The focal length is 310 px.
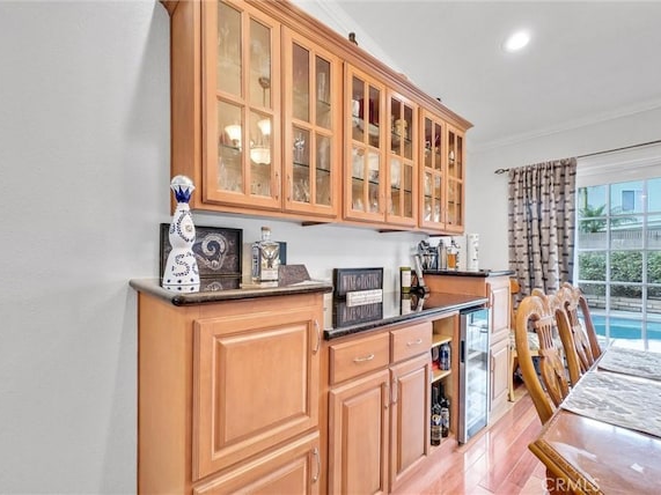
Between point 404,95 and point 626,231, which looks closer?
point 404,95

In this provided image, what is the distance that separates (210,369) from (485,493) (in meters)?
1.72

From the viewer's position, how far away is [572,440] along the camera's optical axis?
756mm

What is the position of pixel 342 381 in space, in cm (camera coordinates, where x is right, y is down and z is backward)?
(4, 56, -131)

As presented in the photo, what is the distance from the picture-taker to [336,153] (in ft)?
5.28

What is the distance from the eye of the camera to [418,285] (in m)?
2.50

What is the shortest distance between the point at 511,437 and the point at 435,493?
2.92ft

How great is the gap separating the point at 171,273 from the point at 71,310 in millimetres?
419

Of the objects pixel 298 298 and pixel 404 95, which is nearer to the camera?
pixel 298 298

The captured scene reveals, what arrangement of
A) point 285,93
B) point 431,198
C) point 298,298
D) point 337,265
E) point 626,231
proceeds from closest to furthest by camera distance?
point 298,298
point 285,93
point 337,265
point 431,198
point 626,231

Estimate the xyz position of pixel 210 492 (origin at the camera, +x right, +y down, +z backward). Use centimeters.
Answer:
(-34, 69, -87)

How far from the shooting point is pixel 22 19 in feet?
3.19

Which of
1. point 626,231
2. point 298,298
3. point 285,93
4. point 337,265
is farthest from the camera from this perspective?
point 626,231

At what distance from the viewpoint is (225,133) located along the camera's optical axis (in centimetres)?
120

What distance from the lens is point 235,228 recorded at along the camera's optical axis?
1473 mm

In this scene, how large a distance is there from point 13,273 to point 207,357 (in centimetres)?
71

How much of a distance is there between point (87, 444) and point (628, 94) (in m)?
4.28

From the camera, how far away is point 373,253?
2274 mm

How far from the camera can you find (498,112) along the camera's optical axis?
10.3ft

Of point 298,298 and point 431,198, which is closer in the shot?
point 298,298

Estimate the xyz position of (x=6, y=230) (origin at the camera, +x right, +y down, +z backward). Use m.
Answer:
(-1.02, -0.05, -0.95)

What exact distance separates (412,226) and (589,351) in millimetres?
1119

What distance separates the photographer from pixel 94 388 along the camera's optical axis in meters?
1.10
